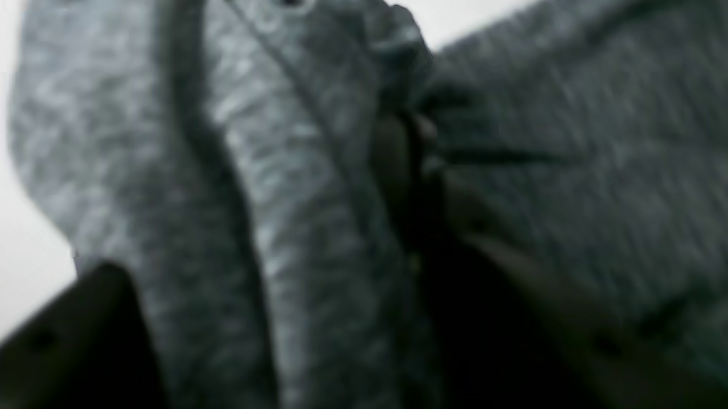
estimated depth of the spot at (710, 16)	15.1 centimeters
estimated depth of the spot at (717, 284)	13.9 centimeters
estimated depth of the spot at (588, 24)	16.4 centimeters
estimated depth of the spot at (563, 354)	6.7 centimeters
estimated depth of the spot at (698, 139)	14.7 centimeters
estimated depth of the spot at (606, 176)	15.4 centimeters
